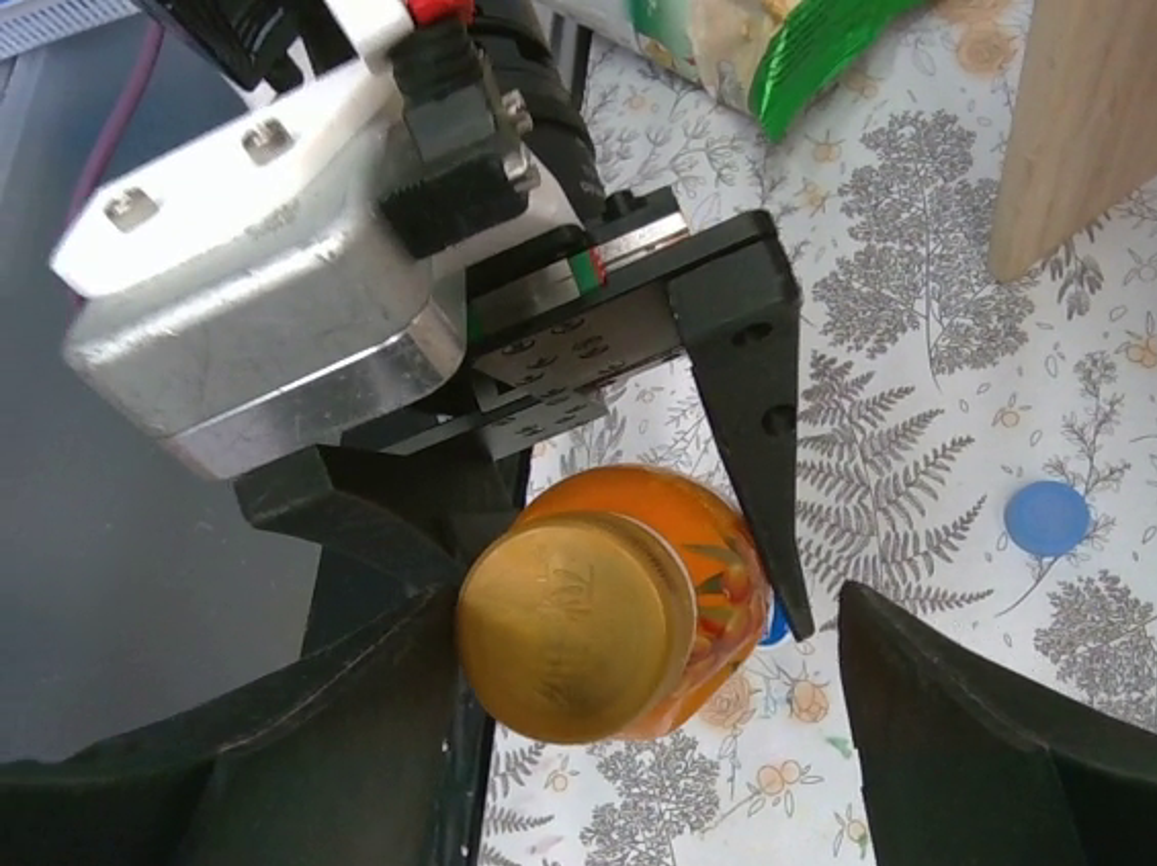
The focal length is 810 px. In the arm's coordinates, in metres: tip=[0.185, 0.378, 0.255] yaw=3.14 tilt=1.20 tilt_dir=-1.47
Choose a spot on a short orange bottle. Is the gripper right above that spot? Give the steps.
Short orange bottle: pixel (607, 615)
Where the gripper would land: (648, 603)
Offset right in the image ≈ -0.002 m
Offset up in the image ≈ -0.005 m
Image right, in the arm's axes = (cos(yaw), sin(yaw)) = (cos(3.14), sin(3.14)) = (-1.000, 0.002)
Image up, in the arm's axes = (-sin(yaw), cos(yaw)) = (-0.002, -1.000)
Move = offset right × image right + offset up × image up = -0.002 × (-1.000, 0.002) + (-0.005) × (-0.002, -1.000) = (0.002, 0.005) m
Goal = tip + move = (0.185, 0.378) + (0.002, 0.005) = (0.187, 0.383) m
Distance to move = √(0.002² + 0.005²) = 0.005 m
Lined up (within 0.02 m)? 0.005 < 0.02, so yes
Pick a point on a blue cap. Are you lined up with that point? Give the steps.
Blue cap: pixel (1049, 516)
Where the gripper would land: (648, 603)
Offset right in the image ≈ 0.117 m
Offset up in the image ≈ 0.075 m
Image right, in the arm's axes = (cos(yaw), sin(yaw)) = (cos(3.14), sin(3.14)) = (-1.000, 0.002)
Image up, in the arm's axes = (-sin(yaw), cos(yaw)) = (-0.002, -1.000)
Move = offset right × image right + offset up × image up = 0.117 × (-1.000, 0.002) + 0.075 × (-0.002, -1.000) = (-0.117, -0.075) m
Goal = tip + move = (0.185, 0.378) + (-0.117, -0.075) = (0.068, 0.303) m
Distance to move = √((-0.117)² + (-0.075)²) = 0.139 m
Lined up (within 0.02 m)? 0.139 ≥ 0.02, so no
